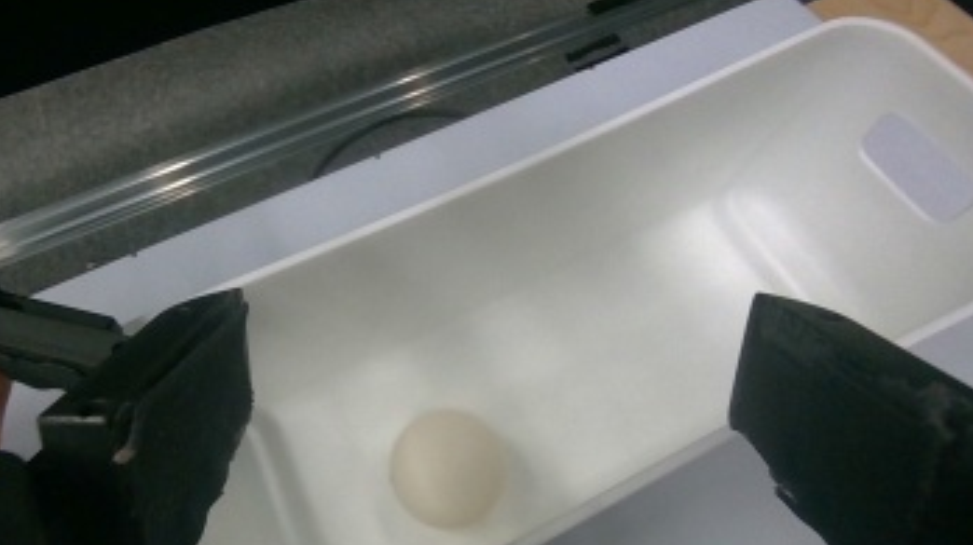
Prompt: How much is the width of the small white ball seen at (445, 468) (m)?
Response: I'd put it at 0.045 m.

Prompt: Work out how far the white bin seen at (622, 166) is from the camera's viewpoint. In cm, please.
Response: Around 20.9 cm.

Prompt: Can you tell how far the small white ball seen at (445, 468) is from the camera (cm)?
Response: Estimated at 23.3 cm.

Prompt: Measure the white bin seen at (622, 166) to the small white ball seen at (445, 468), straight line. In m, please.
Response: The distance is about 0.129 m.

